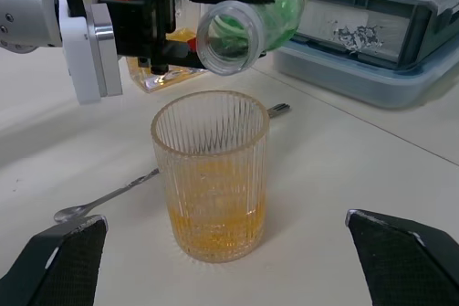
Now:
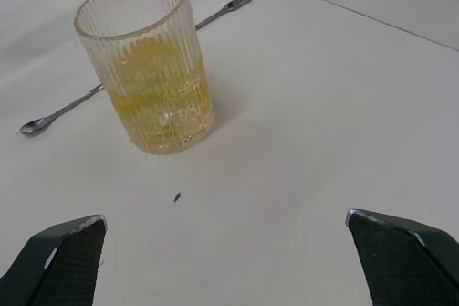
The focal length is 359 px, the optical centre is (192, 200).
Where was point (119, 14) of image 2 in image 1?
[184, 123]
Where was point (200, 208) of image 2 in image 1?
out of view
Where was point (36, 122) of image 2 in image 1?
[74, 210]
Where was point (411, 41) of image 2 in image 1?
[450, 169]
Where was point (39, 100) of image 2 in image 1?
[77, 185]
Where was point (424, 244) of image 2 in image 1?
on the gripper
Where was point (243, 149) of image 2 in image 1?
[294, 265]
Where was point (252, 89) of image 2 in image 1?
[298, 201]
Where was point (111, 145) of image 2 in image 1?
[154, 245]
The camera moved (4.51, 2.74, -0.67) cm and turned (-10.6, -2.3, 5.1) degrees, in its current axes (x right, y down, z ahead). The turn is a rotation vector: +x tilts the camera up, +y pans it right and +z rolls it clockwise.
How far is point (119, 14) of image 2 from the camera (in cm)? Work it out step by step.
Same point in image 1: (184, 123)
Lens distortion: small
Without the rotation = (184, 123) rotated by (10.6, 2.3, -5.1) degrees = (188, 50)
Disparity in x = 188 - 119 = 69 px
Pixels from centre = 188 - 192 = -4 px
Depth = (focal length × move right - pixels from centre × move ahead) / disparity = (359 × 4.51 - (-4) × (-0.67)) / 69 = (1619.09 - 2.68) / 69 = 1616.41 / 69 = 23.4 cm
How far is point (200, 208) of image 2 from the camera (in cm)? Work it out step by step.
Same point in image 1: out of view, so can't triangulate
Depth by eye ≈ 22.6 cm
